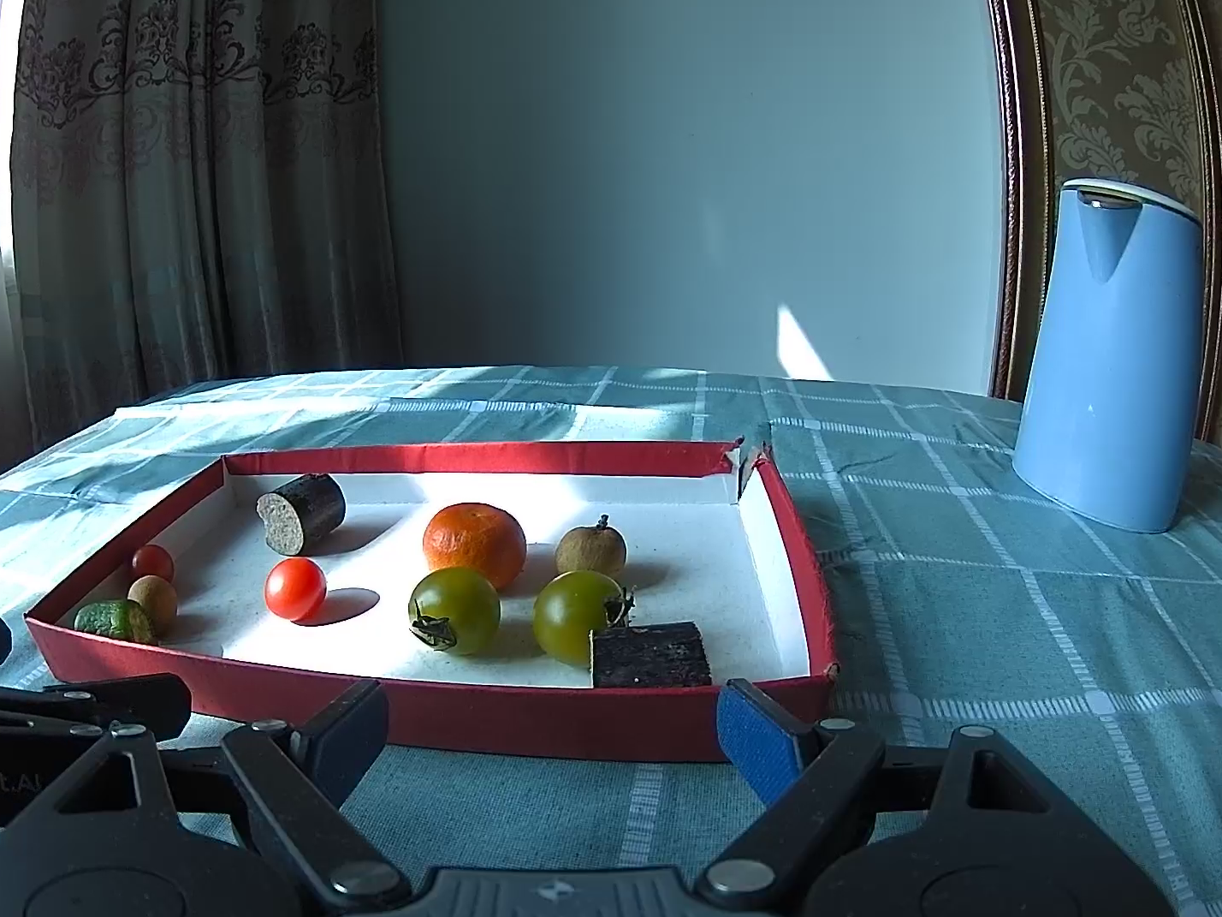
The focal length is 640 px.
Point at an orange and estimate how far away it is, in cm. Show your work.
Position in the image: (477, 535)
Endpoints: (426, 528), (525, 556)
Span in pixels = sqrt((525 - 426)**2 + (556 - 528)**2) = 103 px
Real span ~ 4.4 cm
Depth = focal length * real span / span in pixels = 640 * 4.4 / 103 = 27.3 cm
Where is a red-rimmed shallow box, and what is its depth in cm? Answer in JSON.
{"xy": [720, 550], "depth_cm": 29.6}
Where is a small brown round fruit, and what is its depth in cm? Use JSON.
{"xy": [154, 593], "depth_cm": 24.2}
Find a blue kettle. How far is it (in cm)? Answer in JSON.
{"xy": [1085, 446], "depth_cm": 31.3}
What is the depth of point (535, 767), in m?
0.19
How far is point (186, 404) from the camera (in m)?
0.60
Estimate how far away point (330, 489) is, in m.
0.31
